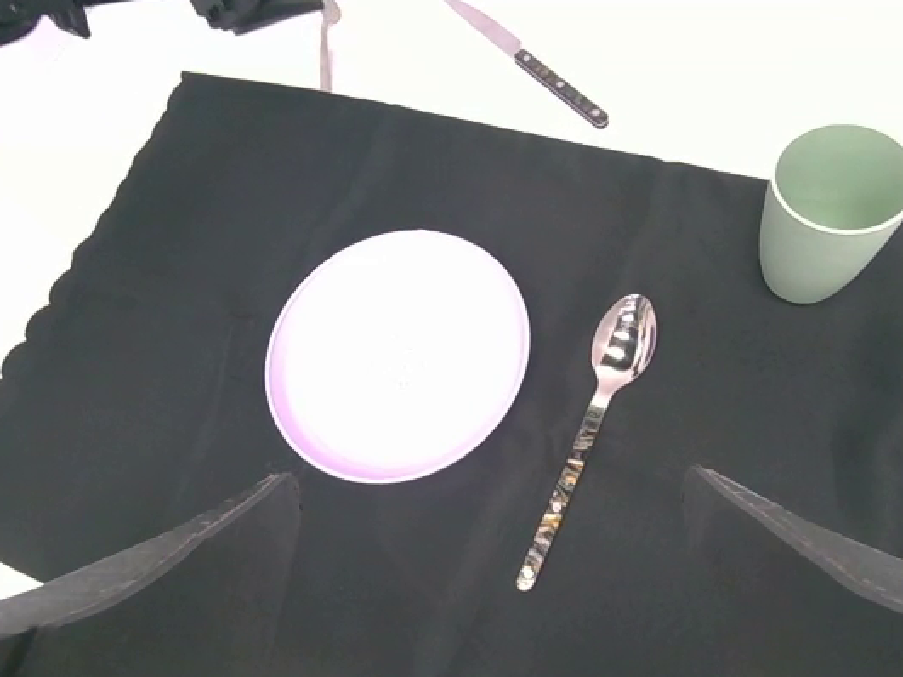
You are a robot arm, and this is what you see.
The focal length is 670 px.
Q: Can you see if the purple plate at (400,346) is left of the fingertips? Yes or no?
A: Yes
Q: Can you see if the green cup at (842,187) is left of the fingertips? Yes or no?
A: No
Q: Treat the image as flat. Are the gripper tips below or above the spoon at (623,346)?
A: Below
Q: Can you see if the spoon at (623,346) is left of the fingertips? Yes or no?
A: No
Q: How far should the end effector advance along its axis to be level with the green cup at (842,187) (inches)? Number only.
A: 11.3
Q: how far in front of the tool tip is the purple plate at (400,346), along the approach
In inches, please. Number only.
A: 10.8
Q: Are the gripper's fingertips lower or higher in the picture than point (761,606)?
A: Higher
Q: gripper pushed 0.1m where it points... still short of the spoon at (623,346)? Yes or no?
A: Yes
